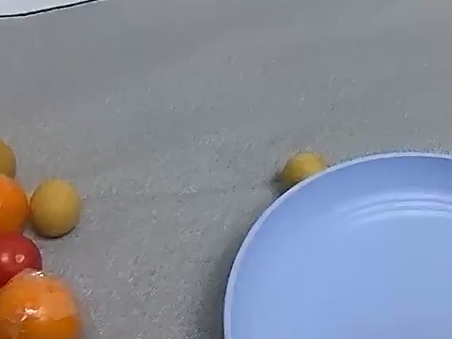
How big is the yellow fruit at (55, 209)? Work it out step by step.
Physical span ~ 2.8 cm
Opposite edges: (55, 179), (55, 237)
Apparent span = 237 - 179 = 58 px
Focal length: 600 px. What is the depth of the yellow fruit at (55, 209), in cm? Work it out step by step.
Distance = focal length * physical span / apparent span = 600 * 2.8 / 58 = 29.0 cm
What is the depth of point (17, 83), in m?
0.352
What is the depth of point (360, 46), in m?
0.407
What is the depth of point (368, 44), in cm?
41.0
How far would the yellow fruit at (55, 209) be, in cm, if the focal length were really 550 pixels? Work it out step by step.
Distance = focal length * physical span / apparent span = 550 * 2.8 / 58 = 26.6 cm
